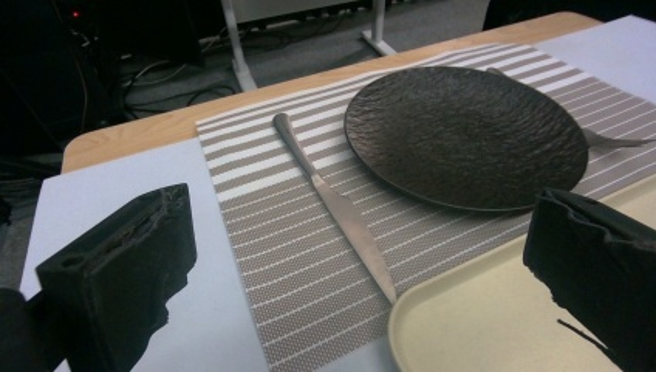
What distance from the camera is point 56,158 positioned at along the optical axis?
1183 mm

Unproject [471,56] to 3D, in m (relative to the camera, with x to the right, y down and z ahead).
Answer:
(0.189, -0.172, 0.444)

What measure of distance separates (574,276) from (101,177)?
13.94 inches

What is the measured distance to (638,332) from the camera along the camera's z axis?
0.062 metres

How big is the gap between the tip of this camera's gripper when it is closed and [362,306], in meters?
0.124

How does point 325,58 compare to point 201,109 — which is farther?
point 325,58

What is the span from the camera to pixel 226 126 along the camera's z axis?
1.174 feet

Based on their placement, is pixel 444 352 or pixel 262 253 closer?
pixel 444 352

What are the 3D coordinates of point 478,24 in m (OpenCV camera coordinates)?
(0.887, -0.958, 1.968)

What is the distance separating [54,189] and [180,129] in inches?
5.28

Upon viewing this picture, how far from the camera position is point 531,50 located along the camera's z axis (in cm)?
44.8

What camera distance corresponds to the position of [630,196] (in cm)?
26.0

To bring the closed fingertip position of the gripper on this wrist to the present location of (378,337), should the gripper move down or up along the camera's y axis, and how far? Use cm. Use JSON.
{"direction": "down", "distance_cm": 8.3}

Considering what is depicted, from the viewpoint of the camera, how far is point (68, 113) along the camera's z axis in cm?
117.7

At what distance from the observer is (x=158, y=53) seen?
156.5 cm

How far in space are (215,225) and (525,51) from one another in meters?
0.449

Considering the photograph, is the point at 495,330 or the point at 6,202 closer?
the point at 495,330

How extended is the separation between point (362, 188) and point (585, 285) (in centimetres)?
21.7

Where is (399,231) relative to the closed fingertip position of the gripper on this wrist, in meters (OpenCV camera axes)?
(0.044, 0.026, 0.140)

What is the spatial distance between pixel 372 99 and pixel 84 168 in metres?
0.288

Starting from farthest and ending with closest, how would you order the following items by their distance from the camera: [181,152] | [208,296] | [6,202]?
1. [6,202]
2. [181,152]
3. [208,296]

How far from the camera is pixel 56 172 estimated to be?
109.5cm

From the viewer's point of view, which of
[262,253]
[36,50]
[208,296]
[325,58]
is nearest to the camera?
[208,296]

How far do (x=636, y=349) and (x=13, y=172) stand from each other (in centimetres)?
144.6

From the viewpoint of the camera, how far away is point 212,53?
6.087 ft

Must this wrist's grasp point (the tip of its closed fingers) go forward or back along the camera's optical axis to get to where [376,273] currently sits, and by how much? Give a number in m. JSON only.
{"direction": "forward", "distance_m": 0.110}

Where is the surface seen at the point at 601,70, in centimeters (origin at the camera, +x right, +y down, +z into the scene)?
(33.2, -14.1, 40.6)
